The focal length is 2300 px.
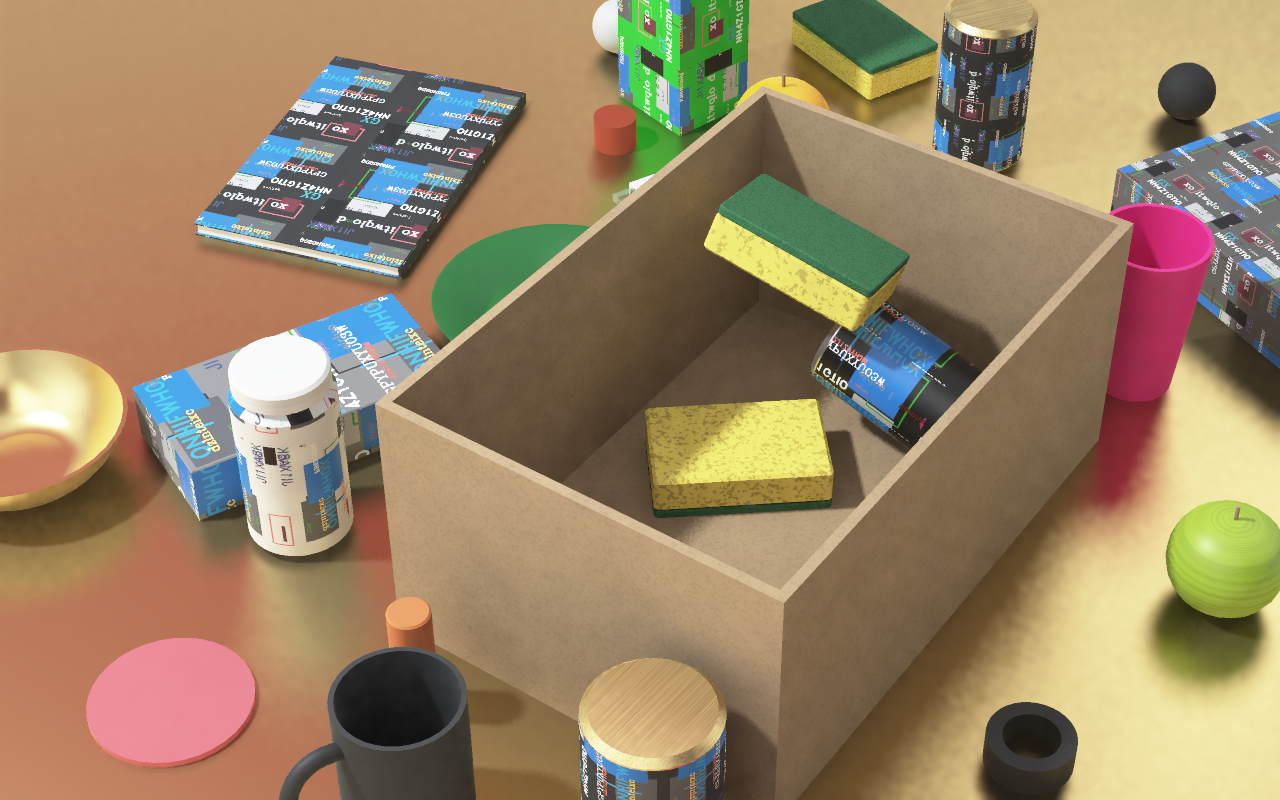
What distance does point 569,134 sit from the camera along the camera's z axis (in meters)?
1.727

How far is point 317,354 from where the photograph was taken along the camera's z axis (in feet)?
4.355

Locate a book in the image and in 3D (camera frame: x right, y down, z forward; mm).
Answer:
[363, 167], at (-202, -170, 1678)

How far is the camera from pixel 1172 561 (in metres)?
1.323

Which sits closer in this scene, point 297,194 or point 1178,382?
point 1178,382

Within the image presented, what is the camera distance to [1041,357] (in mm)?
1300

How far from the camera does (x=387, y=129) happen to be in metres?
1.715

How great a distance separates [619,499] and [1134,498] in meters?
0.318

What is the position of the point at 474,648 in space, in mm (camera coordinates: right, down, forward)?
(-94, 141, 1305)

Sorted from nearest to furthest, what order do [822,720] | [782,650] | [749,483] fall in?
1. [782,650]
2. [822,720]
3. [749,483]

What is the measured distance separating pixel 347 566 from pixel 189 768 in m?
0.172

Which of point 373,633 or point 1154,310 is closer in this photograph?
point 373,633

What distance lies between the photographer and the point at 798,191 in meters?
1.487

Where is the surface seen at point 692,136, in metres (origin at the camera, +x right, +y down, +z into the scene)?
(0.039, -0.198, 1.723)

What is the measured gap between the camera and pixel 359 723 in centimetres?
121.7

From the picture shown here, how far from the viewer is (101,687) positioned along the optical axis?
4.261 feet

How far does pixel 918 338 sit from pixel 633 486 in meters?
0.198

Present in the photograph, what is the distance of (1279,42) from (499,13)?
0.622 meters
